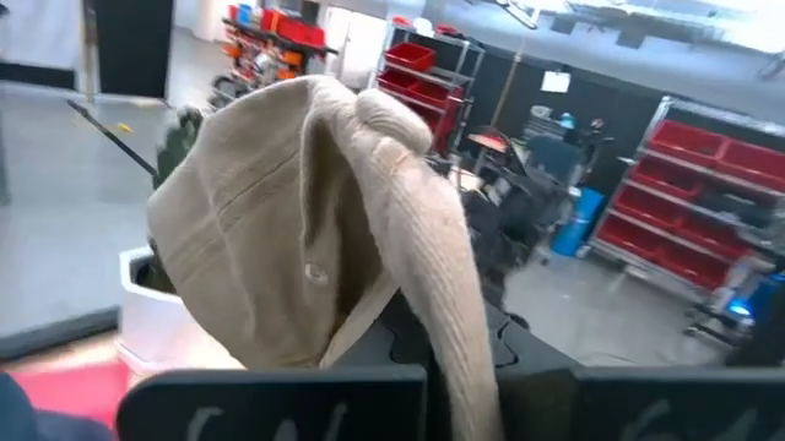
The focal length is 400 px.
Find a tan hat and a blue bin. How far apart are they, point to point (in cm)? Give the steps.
Tan hat: at (307, 213), depth: about 13.2 cm
Blue bin: at (566, 244), depth: about 428.5 cm
Difference in the image plane: about 188.7 cm
Depth difference = 428.5 - 13.2 = 415.3 cm
Distance = sqrt(difference in the image plane^2 + depth difference^2) = sqrt(188.7^2 + 415.3^2) = 456.2 cm
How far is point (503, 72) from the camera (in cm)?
484.8
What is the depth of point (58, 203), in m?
2.471
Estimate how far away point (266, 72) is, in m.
2.993
